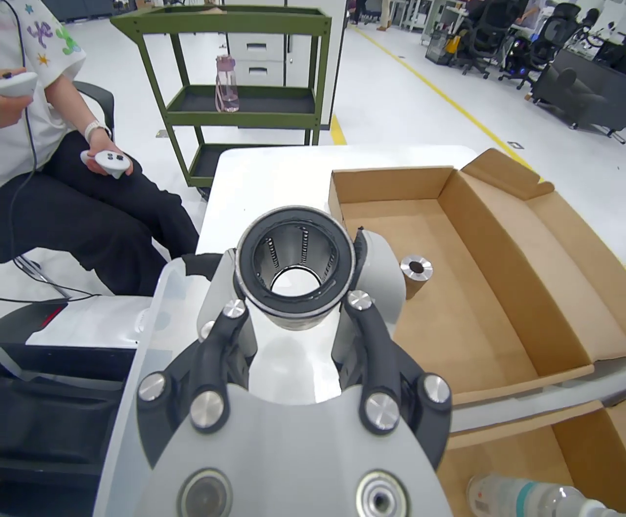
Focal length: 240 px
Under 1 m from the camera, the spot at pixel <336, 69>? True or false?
False

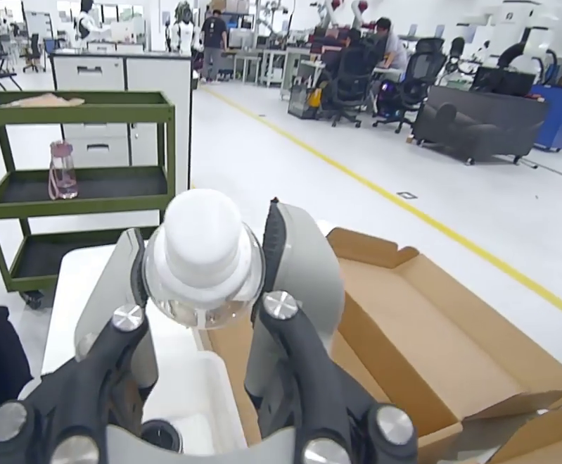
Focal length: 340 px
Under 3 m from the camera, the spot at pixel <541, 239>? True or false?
True

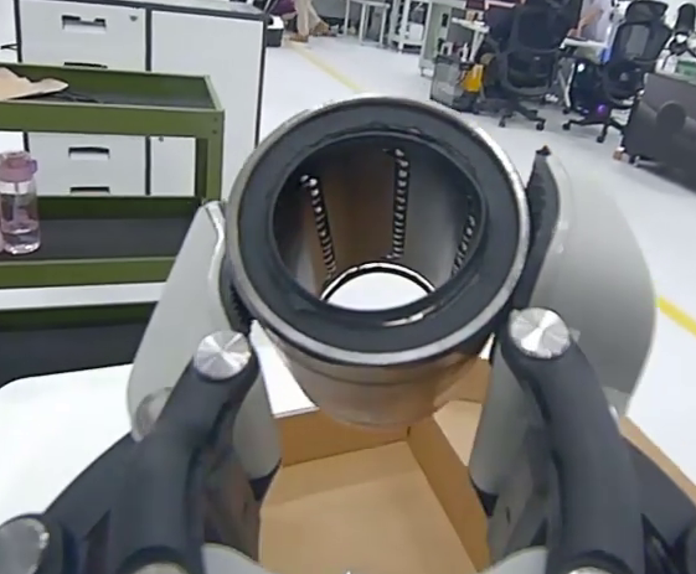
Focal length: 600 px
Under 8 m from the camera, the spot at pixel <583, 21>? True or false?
True

